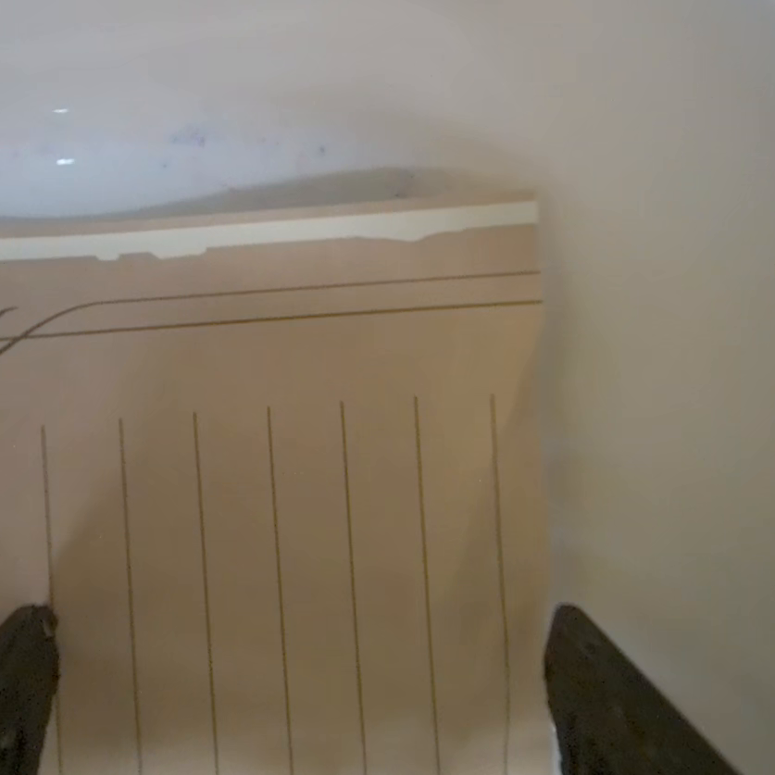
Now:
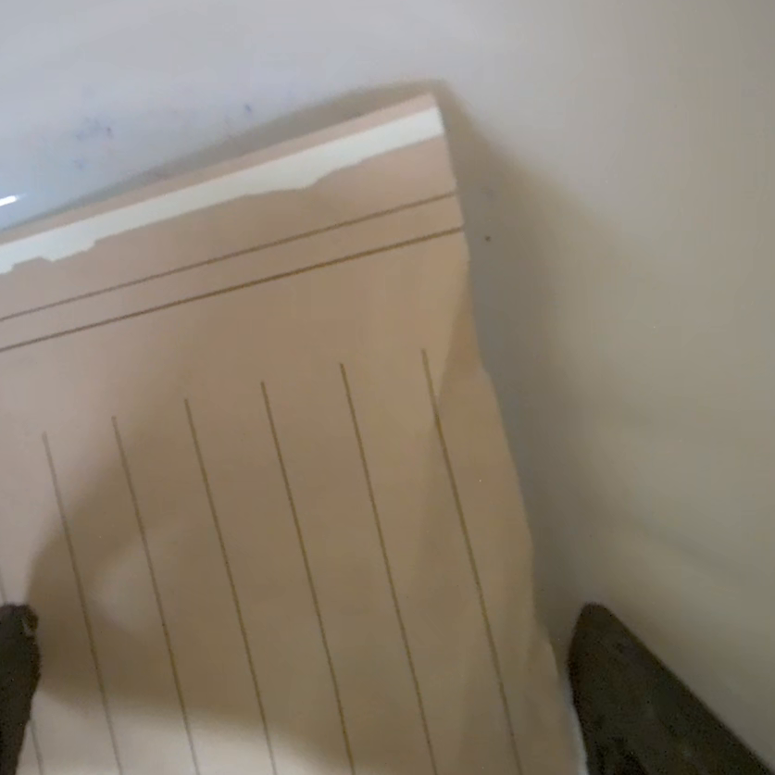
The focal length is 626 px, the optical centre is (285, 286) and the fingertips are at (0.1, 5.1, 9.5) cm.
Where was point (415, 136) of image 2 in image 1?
[514, 219]
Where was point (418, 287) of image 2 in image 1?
[497, 343]
